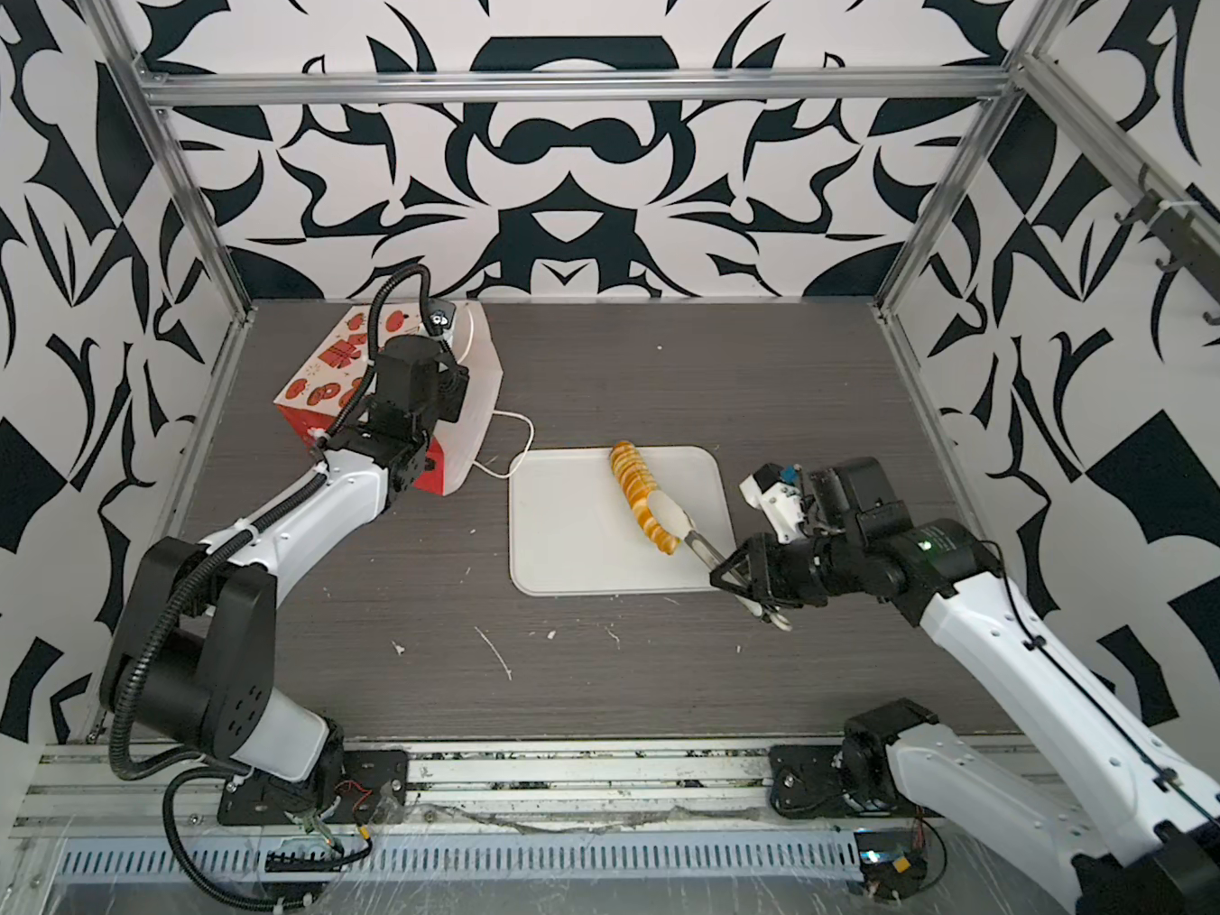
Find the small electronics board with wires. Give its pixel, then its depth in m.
(893, 862), 0.711 m
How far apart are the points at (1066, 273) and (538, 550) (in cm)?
76.7
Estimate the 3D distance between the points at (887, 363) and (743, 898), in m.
0.840
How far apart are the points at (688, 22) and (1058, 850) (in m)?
0.915
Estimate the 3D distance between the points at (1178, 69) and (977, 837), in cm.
78.4
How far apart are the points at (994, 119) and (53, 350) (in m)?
1.284
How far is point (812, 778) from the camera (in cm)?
75.2
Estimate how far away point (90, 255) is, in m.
0.871
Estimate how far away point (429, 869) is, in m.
0.707
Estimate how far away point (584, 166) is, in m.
1.072
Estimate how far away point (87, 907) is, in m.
0.687
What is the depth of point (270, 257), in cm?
121.4
